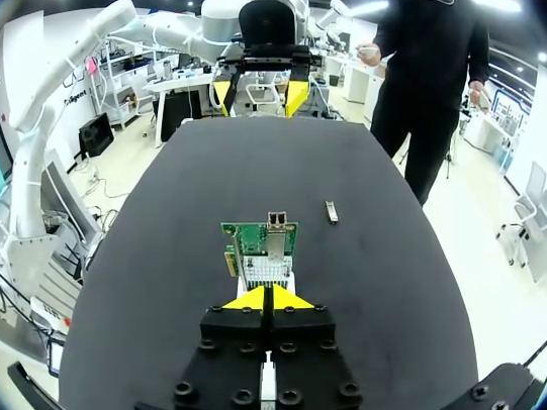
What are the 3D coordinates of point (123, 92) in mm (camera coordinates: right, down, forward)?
(-2788, -2123, 2844)

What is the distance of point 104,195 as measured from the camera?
65.39 inches

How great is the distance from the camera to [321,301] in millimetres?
263

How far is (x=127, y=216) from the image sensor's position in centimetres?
38.2

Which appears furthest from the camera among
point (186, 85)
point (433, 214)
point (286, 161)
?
point (186, 85)

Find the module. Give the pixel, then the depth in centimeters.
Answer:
(331, 212), 37.7 centimeters

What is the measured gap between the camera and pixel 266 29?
0.198m

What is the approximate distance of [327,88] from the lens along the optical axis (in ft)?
7.151

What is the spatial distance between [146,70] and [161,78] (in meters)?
1.803

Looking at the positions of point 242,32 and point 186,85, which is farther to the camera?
point 186,85

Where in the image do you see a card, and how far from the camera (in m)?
[260, 249], 0.176 m

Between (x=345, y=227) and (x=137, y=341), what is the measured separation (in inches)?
15.05

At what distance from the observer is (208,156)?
0.532 m

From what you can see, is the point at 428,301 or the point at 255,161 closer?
the point at 428,301

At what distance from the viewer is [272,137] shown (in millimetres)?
597

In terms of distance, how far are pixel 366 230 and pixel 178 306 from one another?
1.076ft

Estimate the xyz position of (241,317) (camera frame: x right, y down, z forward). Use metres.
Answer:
(-0.013, 0.045, 0.077)

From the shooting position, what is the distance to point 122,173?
1916 mm

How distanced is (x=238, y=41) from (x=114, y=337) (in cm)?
47.8
